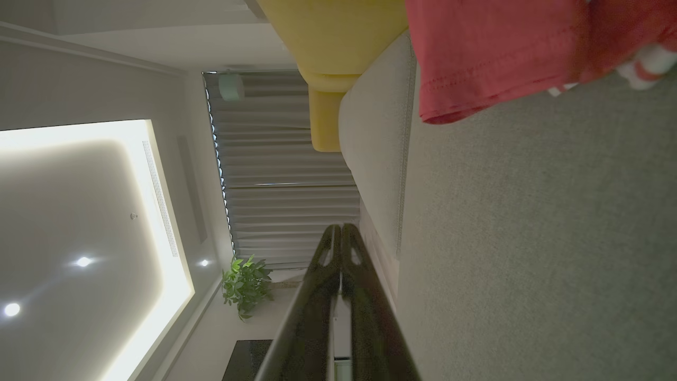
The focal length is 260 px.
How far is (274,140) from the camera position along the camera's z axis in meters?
3.582

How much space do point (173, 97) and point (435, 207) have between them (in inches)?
147.99

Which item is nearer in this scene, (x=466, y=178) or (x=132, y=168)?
(x=466, y=178)

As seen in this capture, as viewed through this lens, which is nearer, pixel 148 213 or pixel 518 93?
pixel 518 93

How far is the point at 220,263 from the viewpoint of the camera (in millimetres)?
4186

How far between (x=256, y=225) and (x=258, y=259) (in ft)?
1.704

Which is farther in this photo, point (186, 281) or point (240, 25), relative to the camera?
point (186, 281)

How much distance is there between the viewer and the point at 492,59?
0.401ft

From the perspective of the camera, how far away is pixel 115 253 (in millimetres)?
2330

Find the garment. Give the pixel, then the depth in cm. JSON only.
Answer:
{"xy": [502, 53], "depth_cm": 11.7}

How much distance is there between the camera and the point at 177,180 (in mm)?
3210

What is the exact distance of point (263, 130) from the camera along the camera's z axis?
353.5 cm

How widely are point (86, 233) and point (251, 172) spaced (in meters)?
2.006

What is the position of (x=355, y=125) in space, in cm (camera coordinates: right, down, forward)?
(7.3, -38.5, 115.9)

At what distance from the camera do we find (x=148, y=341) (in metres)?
2.605

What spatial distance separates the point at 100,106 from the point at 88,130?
0.808ft

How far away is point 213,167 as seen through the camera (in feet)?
11.981

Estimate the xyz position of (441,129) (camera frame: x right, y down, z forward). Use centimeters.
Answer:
(10.2, -8.2, 25.9)
